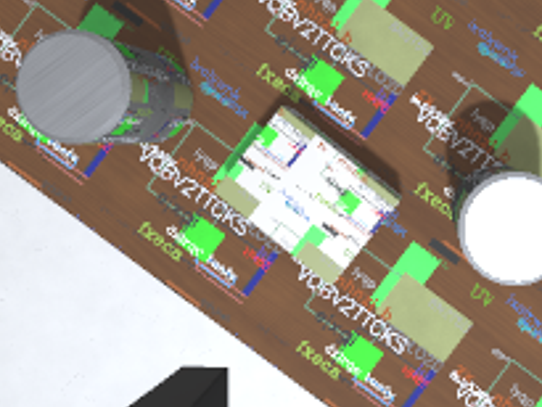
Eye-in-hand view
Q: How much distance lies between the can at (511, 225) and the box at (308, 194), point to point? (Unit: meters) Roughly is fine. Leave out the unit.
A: 0.16
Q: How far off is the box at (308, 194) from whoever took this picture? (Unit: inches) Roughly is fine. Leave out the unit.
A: 18
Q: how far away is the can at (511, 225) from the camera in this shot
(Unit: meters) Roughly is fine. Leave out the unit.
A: 0.35
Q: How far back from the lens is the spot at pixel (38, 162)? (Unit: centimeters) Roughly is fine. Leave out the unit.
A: 55
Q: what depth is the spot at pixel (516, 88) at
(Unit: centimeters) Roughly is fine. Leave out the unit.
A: 45
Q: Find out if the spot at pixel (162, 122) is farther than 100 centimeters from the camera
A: No
